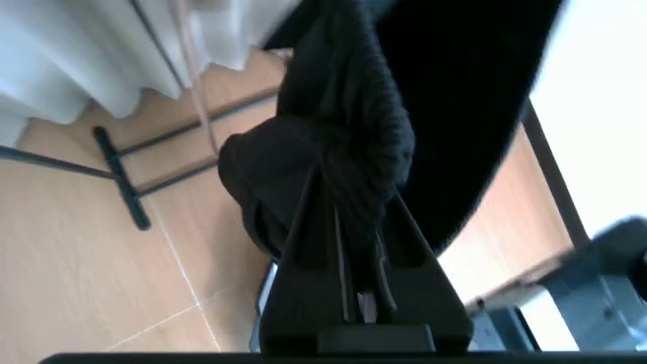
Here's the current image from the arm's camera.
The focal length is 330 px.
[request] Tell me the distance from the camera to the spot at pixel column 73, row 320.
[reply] approx. 1.112 meters
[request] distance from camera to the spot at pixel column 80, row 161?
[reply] approx. 1.152 meters
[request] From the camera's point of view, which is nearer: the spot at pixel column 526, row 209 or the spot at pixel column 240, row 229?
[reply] the spot at pixel column 240, row 229
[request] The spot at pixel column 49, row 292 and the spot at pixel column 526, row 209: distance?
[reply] approx. 1.959 meters
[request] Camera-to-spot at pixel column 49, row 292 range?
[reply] approx. 1.103 meters
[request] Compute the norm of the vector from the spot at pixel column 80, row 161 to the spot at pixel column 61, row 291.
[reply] approx. 0.449 meters
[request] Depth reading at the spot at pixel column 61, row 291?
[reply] approx. 1.111 meters
